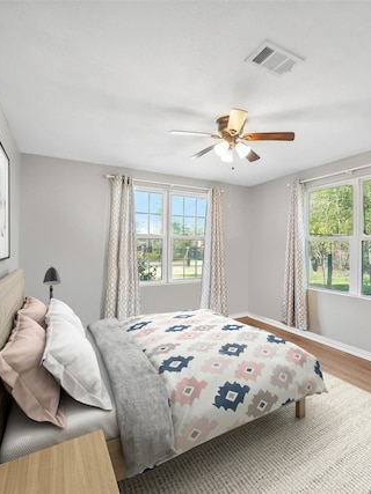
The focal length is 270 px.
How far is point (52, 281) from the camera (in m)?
2.79
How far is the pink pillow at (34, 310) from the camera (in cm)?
196.4
